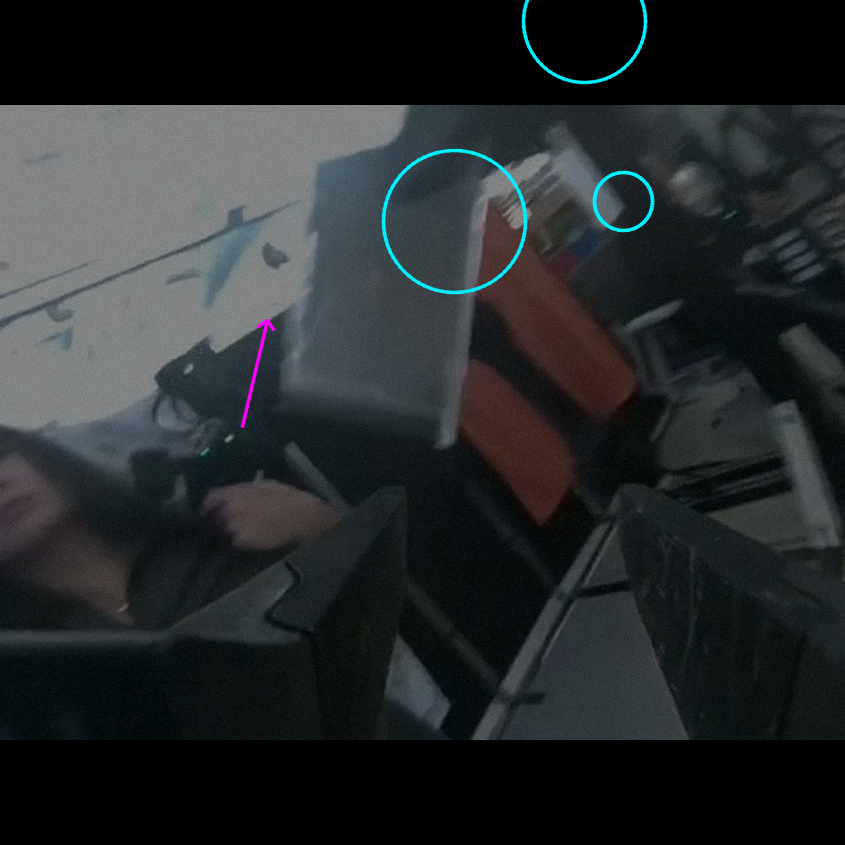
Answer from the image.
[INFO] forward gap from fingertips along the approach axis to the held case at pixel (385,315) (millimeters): 172
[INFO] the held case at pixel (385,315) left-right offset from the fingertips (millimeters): 43 to the left
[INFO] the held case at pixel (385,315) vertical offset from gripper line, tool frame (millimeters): 10 up
